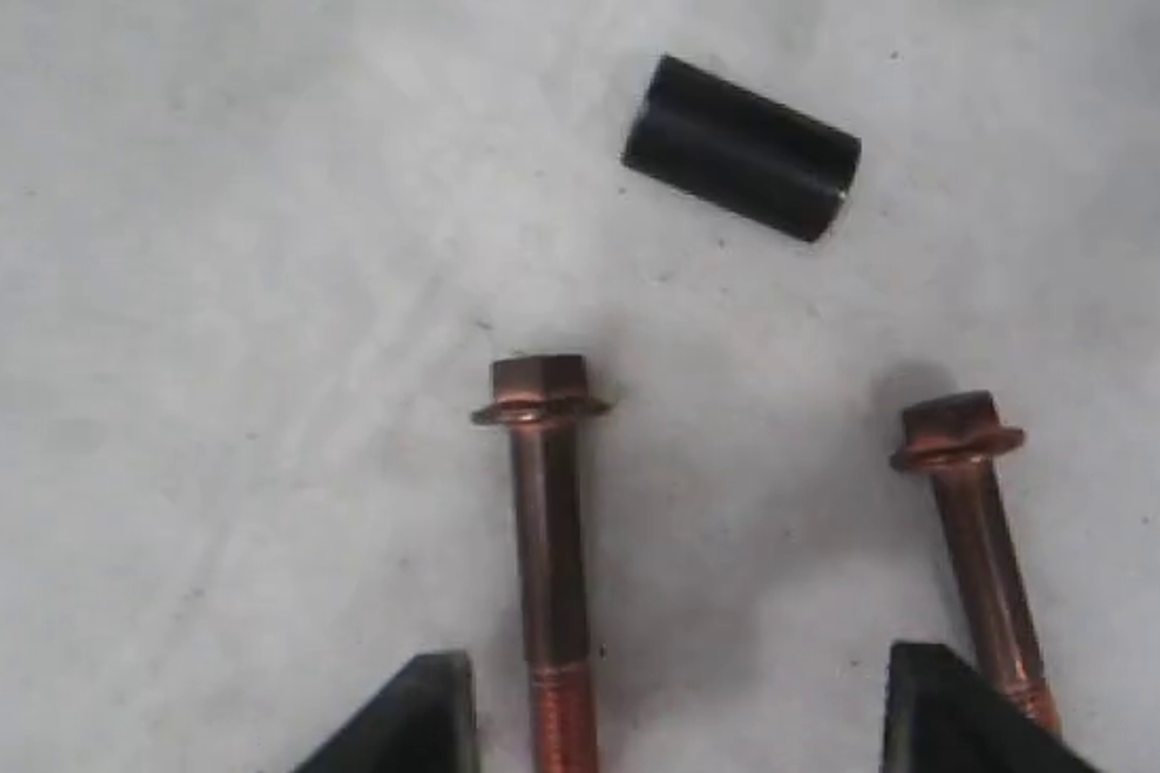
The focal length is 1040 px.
The loose sleeve at x=739, y=147 — how long is it?
0.033 metres

The loose sleeve at x=739, y=147 width?
0.017 metres

Estimate the real-world distance between the loose sleeve at x=739, y=147 and the outer bolt at x=981, y=549.
0.069 metres

Can you tell how far the inner bolt at x=549, y=600 is from the camera?
0.143 metres

